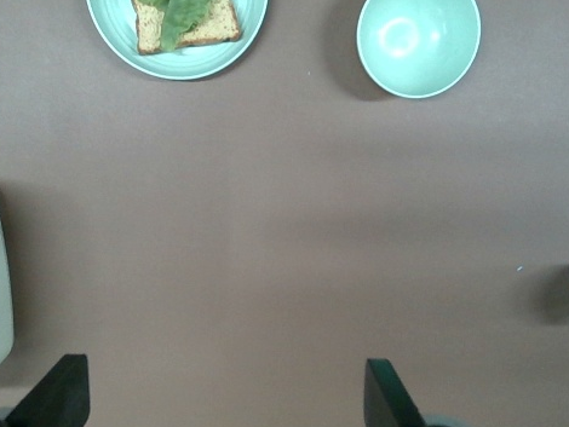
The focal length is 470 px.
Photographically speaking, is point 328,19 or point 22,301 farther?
point 22,301

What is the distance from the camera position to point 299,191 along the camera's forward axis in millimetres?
587

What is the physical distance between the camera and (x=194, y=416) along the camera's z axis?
64.1cm

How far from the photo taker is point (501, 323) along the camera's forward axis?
659 millimetres

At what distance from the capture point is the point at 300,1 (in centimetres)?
53.6

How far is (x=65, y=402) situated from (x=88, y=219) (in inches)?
18.59

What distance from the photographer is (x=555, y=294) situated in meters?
0.66

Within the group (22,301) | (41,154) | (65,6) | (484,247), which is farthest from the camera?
(484,247)

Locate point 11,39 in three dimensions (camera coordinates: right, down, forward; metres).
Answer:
(-0.310, -0.198, 0.509)

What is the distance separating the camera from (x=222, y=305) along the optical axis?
60.9 centimetres

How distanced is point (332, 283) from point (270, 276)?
0.268 ft

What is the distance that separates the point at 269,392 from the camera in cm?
64.4

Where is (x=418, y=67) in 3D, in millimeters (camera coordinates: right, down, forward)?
(154, -170, 550)

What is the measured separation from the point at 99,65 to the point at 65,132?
88 mm

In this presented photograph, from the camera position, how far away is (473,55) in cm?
51.8

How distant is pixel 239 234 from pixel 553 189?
1.346 feet

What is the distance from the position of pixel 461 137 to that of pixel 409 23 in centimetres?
15.4

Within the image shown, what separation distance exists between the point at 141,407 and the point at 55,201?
300 mm

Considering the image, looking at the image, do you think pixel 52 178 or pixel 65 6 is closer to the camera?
pixel 65 6

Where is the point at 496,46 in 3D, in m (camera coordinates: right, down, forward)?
(0.254, -0.201, 0.573)

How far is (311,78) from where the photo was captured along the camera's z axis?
55.7 centimetres

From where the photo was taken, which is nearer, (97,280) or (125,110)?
(125,110)

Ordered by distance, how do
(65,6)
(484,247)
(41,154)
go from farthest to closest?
1. (484,247)
2. (41,154)
3. (65,6)
